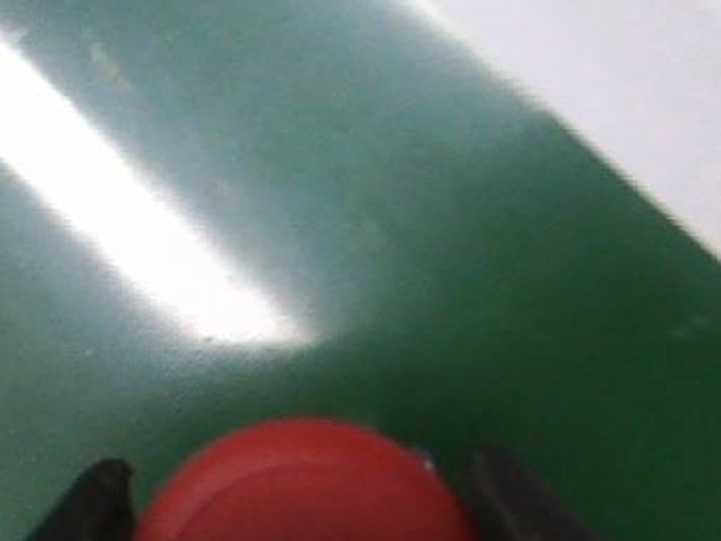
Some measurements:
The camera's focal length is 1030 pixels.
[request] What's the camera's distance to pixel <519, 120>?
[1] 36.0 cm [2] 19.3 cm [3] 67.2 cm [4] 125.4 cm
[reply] 2
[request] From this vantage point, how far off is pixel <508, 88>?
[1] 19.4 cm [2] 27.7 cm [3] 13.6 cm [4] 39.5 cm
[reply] 1
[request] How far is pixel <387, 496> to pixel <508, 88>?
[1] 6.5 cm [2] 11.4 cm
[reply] 2
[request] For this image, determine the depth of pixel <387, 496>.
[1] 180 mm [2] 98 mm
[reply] 2
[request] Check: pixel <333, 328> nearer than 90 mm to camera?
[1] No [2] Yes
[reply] 1
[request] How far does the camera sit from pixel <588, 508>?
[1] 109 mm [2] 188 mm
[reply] 2
